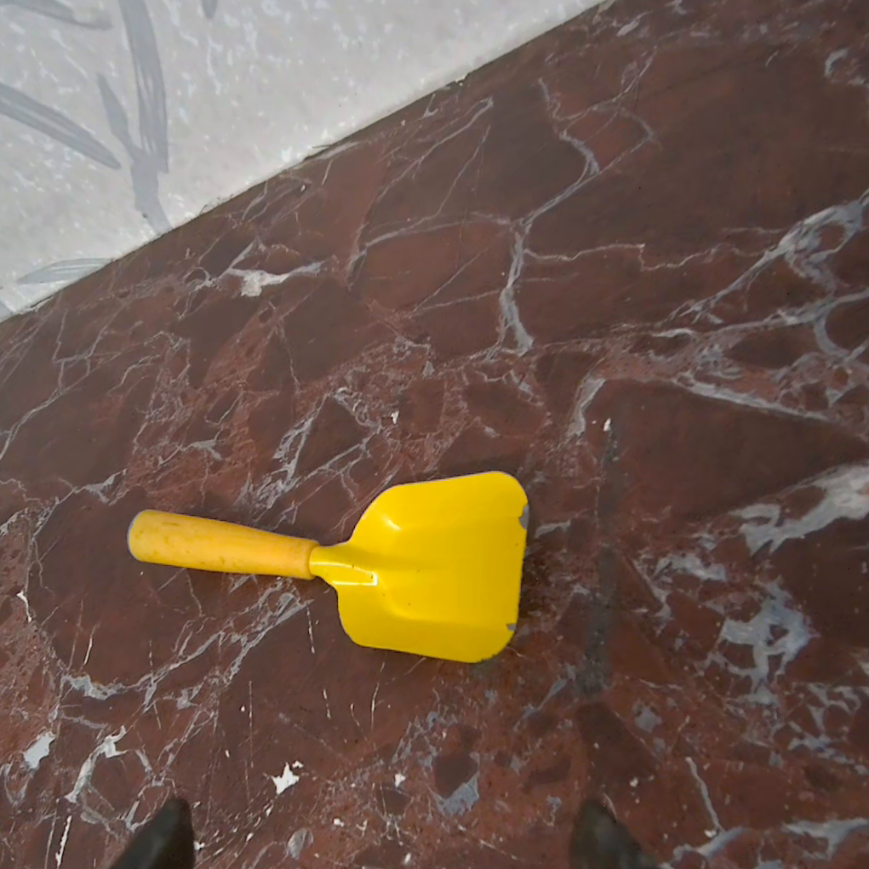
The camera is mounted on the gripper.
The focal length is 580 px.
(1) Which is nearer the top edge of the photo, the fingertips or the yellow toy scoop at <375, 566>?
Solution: The yellow toy scoop at <375, 566>.
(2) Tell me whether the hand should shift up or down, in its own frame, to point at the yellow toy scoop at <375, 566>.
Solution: Down.
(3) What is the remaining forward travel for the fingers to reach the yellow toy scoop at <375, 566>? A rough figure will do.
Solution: 0.16 meters.
